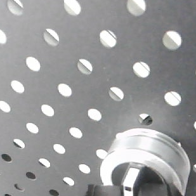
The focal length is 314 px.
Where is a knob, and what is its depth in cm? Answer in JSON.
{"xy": [144, 153], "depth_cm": 12.7}
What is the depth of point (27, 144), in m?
0.176
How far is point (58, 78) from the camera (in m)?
0.146
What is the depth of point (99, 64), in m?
0.136
